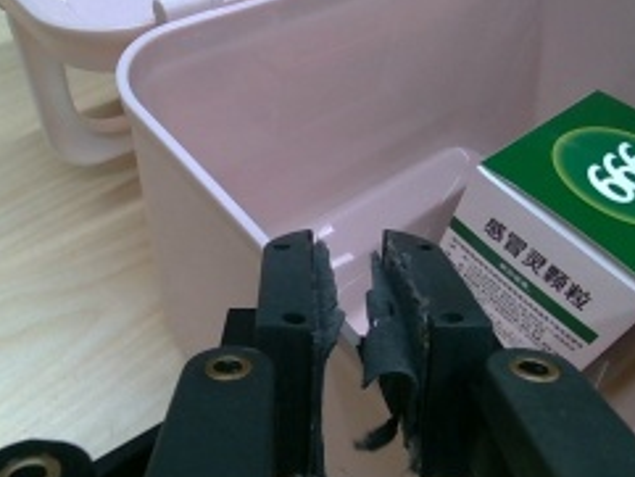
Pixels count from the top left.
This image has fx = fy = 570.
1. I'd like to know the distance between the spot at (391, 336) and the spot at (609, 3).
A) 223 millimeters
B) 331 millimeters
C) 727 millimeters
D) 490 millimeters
A
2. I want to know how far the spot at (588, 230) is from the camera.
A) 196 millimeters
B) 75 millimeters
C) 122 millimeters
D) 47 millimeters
A
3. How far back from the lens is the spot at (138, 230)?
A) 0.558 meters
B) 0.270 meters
B
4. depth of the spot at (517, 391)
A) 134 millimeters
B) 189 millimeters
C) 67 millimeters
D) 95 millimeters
C
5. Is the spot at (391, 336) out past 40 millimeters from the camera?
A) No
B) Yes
B
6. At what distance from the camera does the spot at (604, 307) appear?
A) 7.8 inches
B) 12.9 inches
A
